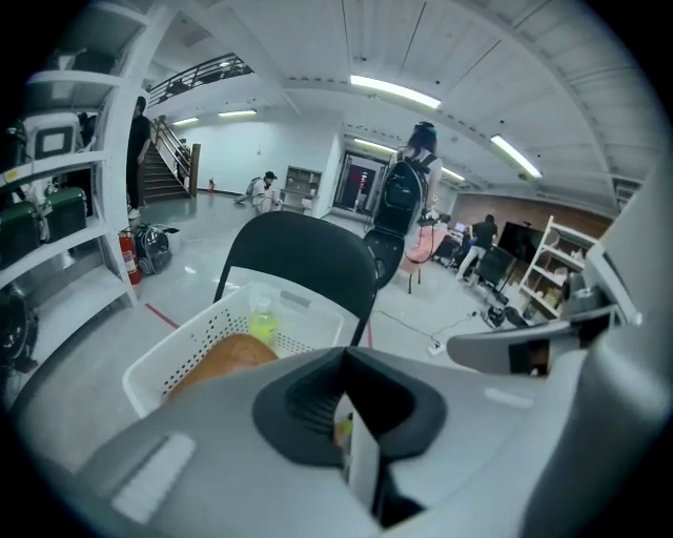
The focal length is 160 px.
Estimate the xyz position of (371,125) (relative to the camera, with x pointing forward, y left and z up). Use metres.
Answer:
(3.233, -0.776, 3.701)

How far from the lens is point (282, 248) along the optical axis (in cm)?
41.4

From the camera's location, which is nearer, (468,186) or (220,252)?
(220,252)

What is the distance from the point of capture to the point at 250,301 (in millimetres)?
377

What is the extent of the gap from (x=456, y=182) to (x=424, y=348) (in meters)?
6.058

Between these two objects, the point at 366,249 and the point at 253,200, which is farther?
the point at 253,200

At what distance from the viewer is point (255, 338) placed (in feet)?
1.018

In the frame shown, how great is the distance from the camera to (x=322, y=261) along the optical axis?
1.318 ft

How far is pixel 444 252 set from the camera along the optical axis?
12.587 feet

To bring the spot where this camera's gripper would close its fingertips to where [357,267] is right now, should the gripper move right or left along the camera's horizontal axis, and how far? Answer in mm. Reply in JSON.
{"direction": "right", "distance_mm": 30}

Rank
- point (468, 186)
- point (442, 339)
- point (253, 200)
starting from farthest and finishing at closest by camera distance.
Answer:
1. point (468, 186)
2. point (253, 200)
3. point (442, 339)

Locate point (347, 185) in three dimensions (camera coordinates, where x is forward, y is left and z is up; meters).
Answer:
(5.828, -0.235, 3.285)

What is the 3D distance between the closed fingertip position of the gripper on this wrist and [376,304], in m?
1.467

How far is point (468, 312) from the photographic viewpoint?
1.785 meters

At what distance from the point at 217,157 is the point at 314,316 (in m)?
5.565

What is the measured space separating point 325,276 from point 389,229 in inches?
32.46

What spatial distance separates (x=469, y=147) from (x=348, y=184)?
429.2 cm

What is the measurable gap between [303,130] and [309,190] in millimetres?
1553

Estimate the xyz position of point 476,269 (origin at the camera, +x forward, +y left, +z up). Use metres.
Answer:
(2.258, -2.337, -0.016)

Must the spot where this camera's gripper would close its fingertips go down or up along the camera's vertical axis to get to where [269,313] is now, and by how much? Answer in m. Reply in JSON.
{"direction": "down", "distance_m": 0.044}

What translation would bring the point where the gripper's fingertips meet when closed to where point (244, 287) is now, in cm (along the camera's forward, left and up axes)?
(23.4, 24.0, 0.8)

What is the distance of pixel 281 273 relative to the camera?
419 mm

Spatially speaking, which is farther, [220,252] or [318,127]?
[318,127]

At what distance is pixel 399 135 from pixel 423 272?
3636 mm

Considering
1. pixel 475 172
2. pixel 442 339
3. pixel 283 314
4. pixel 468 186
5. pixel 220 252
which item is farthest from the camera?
pixel 468 186

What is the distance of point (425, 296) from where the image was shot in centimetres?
189.2

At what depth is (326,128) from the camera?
3.076 m
